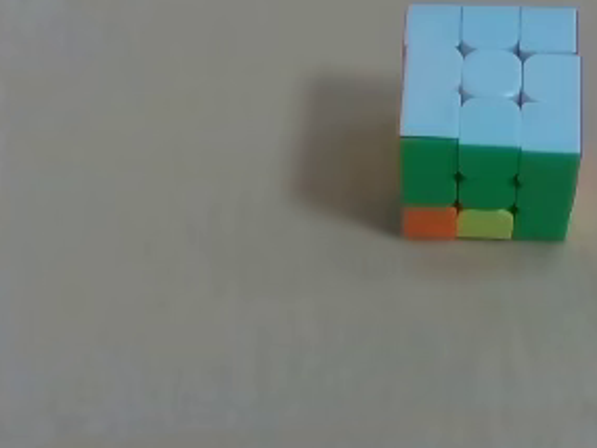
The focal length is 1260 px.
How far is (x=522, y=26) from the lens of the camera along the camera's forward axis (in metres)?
0.332

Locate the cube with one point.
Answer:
(495,126)

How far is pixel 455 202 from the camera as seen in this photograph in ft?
1.106

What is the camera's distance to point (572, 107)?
31.6cm

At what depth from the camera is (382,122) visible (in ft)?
1.237

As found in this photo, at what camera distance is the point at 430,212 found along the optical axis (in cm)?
34.1
